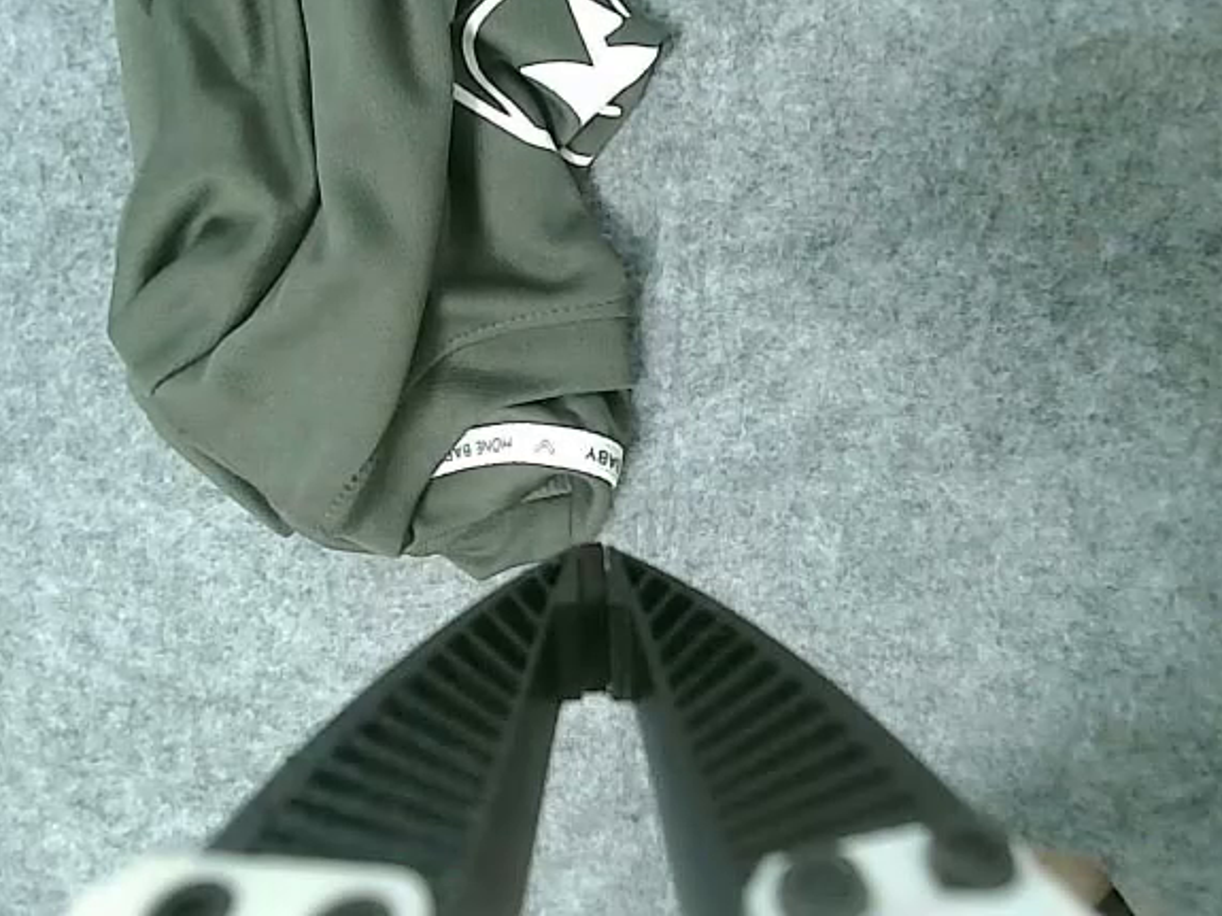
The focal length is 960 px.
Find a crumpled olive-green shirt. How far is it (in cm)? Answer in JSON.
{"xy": [349, 239], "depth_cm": 21.2}
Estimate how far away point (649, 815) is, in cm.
26.2
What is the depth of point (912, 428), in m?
0.241
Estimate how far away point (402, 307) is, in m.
0.215
